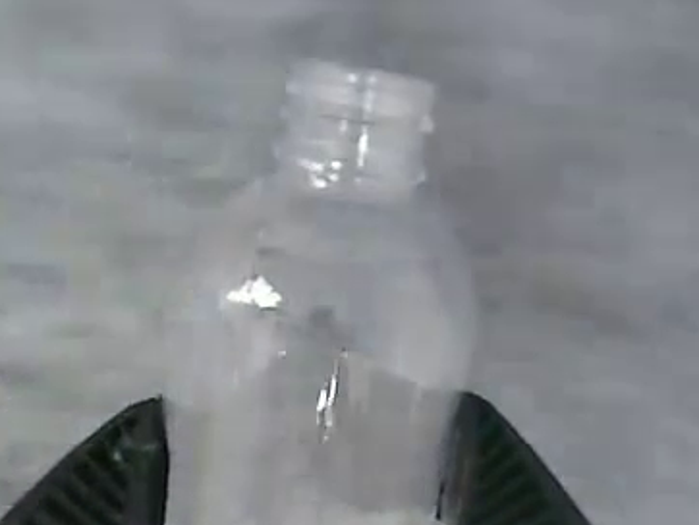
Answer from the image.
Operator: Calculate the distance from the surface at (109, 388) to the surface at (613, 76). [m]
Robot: 0.10 m
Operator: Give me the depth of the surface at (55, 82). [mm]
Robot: 134 mm
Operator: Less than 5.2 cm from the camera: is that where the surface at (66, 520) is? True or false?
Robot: False
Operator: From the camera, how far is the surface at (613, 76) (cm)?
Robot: 14 cm
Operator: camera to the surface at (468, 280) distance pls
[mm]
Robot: 146 mm
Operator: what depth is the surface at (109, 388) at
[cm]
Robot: 15 cm
